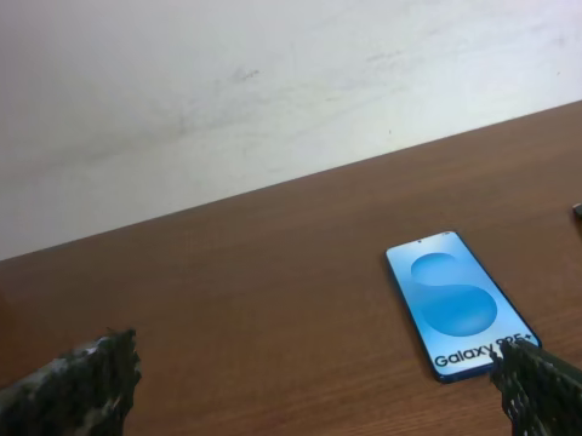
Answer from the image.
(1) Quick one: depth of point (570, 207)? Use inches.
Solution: around 14.6 inches
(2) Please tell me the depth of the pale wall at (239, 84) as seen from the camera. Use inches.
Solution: around 22.2 inches
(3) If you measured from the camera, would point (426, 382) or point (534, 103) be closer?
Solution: point (426, 382)
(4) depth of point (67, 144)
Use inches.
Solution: around 23.8 inches
